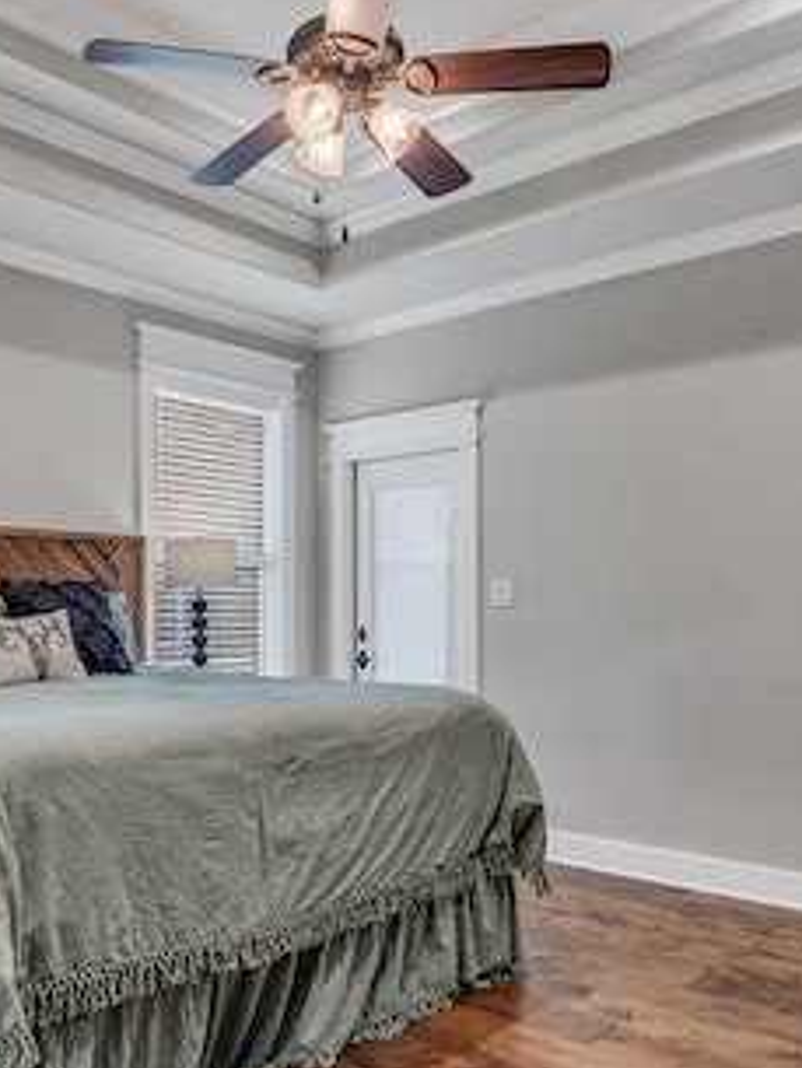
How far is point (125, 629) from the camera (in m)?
4.17
